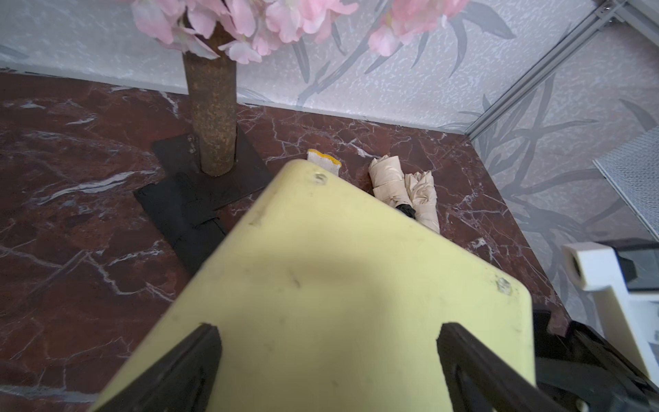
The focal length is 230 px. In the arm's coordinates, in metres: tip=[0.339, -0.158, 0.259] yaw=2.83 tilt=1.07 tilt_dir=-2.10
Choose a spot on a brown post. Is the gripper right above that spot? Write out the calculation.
Brown post: pixel (209, 75)
Spot straight below the gripper: (256, 351)
Error right in the picture ~ -0.101 m
Error up in the picture ~ 0.218 m
Picture right, in the arm's axes = (cos(yaw), sin(yaw)) = (cos(2.83), sin(2.83)) = (-0.952, 0.307)
Picture up, in the arm's axes = (-sin(yaw), cos(yaw)) = (-0.307, -0.952)
Move = error right * picture right + error up * picture up = -0.101 * (-0.952, 0.307) + 0.218 * (-0.307, -0.952) = (0.029, -0.239) m
Goal = tip + move = (0.339, -0.158) + (0.029, -0.239) = (0.368, -0.397) m
Length of the move = sqrt(0.029**2 + (-0.239)**2) = 0.241 m
Lined up (within 0.02 m)? 0.241 >= 0.02, so no
